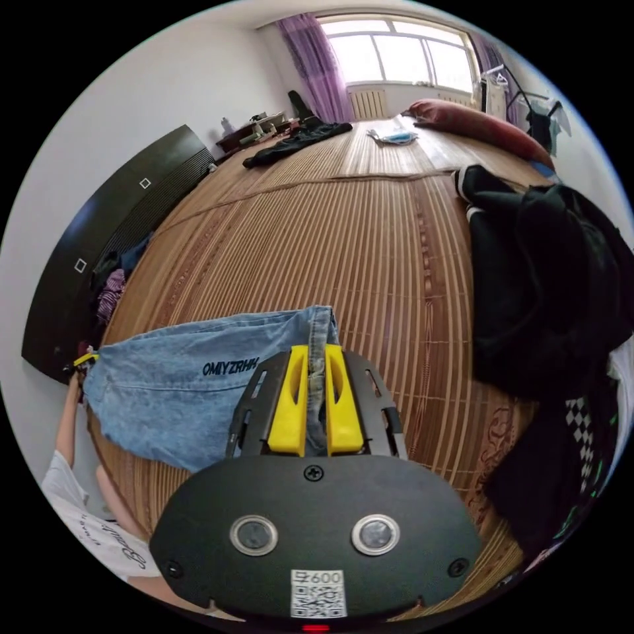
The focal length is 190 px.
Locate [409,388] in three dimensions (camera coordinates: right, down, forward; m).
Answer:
(0.109, 0.071, 0.191)

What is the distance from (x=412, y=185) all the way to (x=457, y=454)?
50.6 cm

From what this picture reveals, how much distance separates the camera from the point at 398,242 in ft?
0.910

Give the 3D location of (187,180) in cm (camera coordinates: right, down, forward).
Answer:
(-117.9, -136.0, 119.1)

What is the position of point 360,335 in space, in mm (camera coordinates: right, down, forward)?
(60, 12, 238)

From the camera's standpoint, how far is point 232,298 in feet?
1.128

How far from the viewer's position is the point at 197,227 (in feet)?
1.910

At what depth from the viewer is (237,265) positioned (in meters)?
0.383

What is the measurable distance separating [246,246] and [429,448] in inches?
19.56

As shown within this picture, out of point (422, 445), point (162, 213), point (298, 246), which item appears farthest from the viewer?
point (162, 213)

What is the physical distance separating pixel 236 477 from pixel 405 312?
24.5cm

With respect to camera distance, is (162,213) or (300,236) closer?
(300,236)

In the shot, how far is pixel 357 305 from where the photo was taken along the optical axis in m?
0.256

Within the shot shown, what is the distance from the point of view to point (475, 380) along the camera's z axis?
0.524 feet

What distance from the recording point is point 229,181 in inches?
28.92

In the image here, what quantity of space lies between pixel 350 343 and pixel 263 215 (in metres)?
0.418

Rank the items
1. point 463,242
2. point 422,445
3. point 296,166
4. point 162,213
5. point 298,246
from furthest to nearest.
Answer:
point 162,213
point 296,166
point 298,246
point 463,242
point 422,445

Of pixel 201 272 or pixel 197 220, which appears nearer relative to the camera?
pixel 201 272

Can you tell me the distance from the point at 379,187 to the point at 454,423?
1.578 feet

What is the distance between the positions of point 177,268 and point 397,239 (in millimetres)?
615

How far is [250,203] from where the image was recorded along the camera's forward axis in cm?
50.3

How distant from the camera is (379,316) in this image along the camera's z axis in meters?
0.240

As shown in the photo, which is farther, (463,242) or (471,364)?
(463,242)
